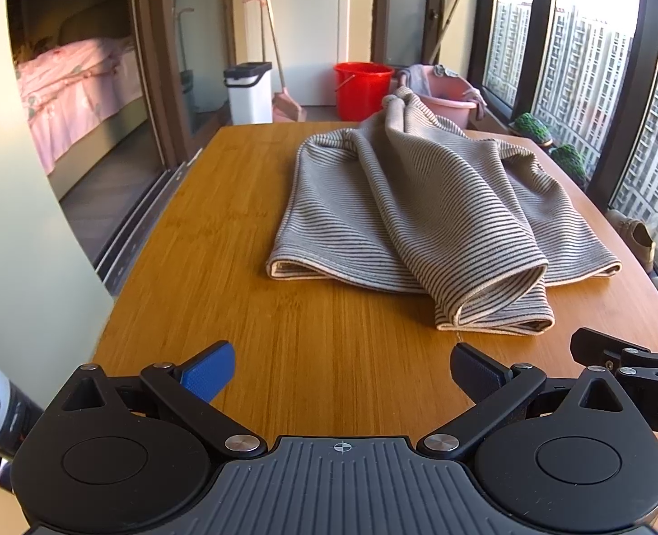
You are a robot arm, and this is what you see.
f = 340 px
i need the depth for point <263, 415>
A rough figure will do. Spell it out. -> Nineteen centimetres
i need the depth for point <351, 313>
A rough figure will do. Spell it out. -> Twenty-five centimetres
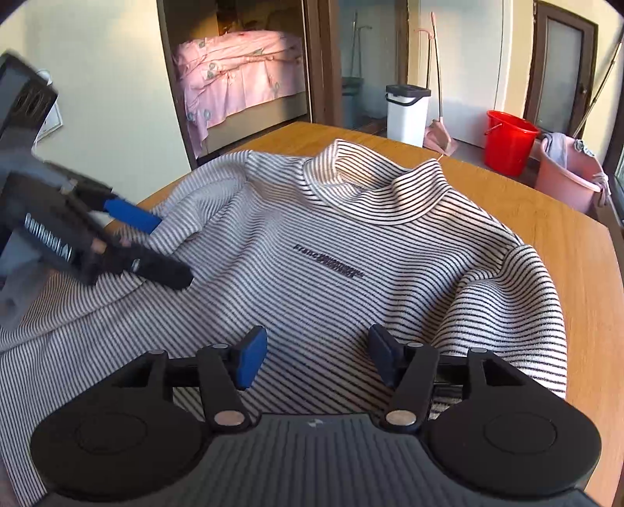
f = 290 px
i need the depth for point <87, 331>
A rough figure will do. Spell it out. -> Seventeen centimetres
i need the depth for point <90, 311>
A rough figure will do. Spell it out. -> Eighteen centimetres
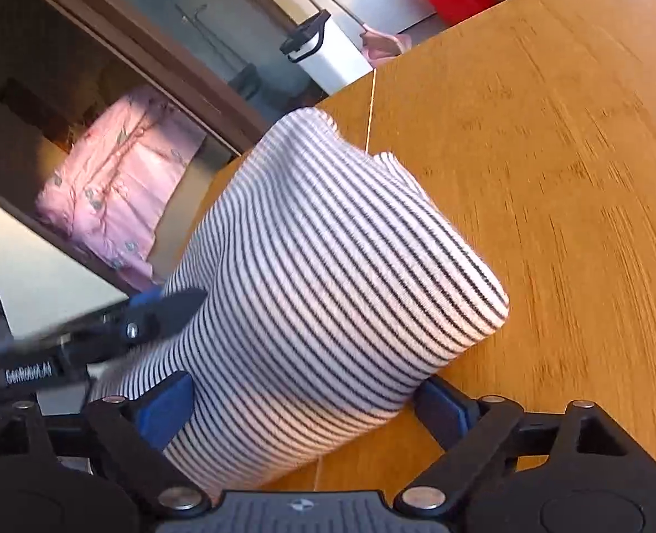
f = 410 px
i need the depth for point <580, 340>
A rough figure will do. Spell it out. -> Thirteen centimetres
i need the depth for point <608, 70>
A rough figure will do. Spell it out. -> Eighteen centimetres
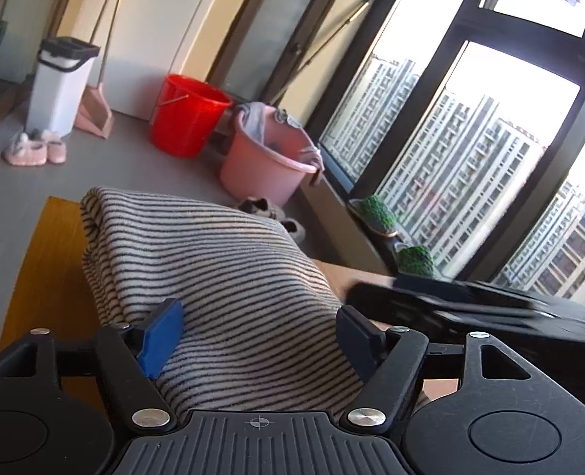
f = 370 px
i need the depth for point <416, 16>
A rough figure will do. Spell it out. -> One hundred fifty centimetres
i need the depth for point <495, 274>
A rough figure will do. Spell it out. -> Ninety-four centimetres
